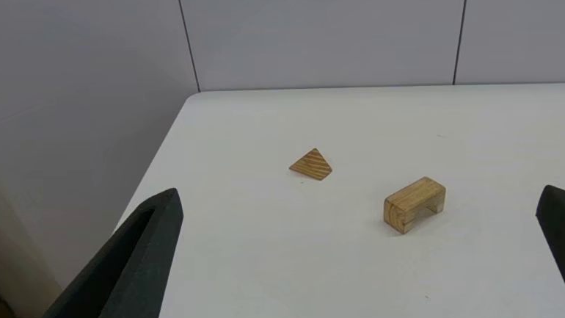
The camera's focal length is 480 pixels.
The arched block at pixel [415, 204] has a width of 38 millimeters.
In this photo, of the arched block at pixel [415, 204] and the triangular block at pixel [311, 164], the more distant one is the triangular block.
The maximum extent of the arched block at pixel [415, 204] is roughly 70 millimeters.
